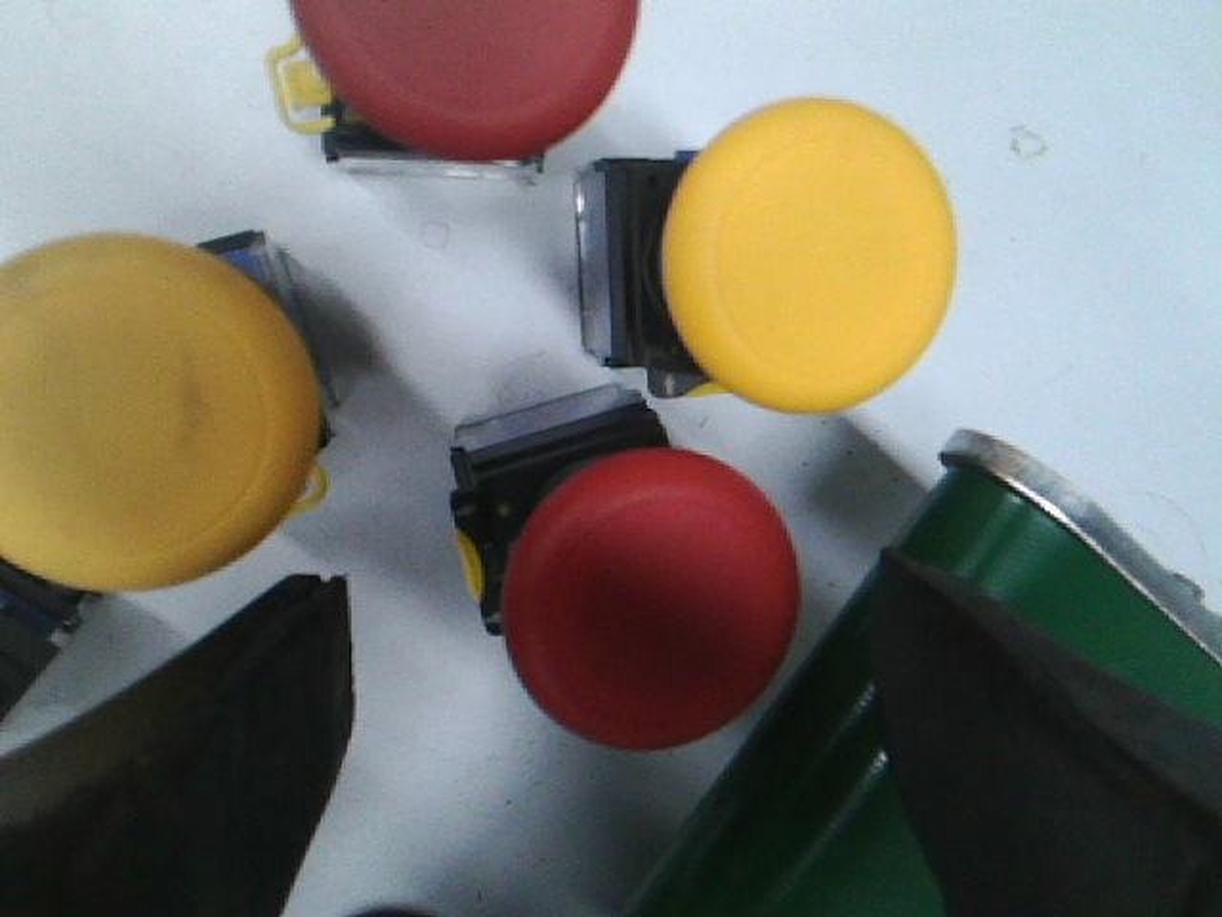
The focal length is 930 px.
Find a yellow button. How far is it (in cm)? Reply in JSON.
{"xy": [808, 243], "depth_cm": 11.3}
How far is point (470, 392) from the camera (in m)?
0.182
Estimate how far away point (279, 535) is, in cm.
17.7
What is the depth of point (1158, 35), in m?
0.207
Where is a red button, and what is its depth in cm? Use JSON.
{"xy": [652, 581], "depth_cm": 11.4}
